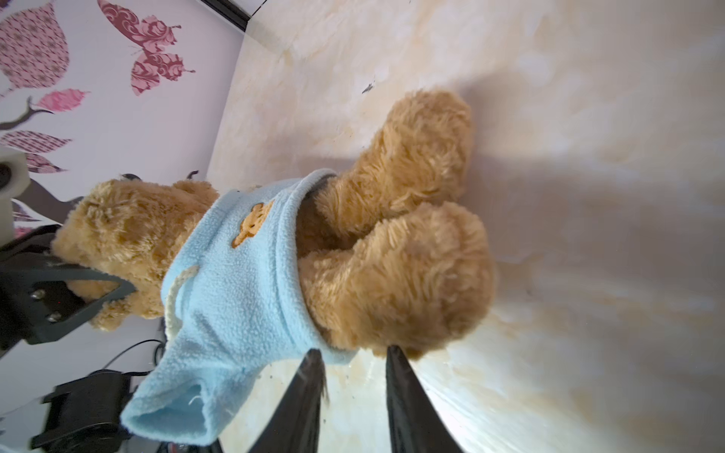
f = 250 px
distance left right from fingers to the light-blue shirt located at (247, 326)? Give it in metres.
For the fingers to line up with the light-blue shirt located at (247, 326), the hand should shift 0.048 metres left.
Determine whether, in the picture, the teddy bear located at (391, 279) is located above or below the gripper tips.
In the picture, the teddy bear located at (391, 279) is above the gripper tips.
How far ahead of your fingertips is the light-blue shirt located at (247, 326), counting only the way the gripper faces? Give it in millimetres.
The fingertips would draw level with the light-blue shirt located at (247, 326) after a forward move of 25 millimetres.
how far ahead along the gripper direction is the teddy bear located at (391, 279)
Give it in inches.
Looking down the gripper's axis, the fingertips are behind the teddy bear located at (391, 279) by 0.7 inches.
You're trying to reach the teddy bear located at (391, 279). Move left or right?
The side of the gripper that the teddy bear located at (391, 279) is on is the right.
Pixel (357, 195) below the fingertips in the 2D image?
No.
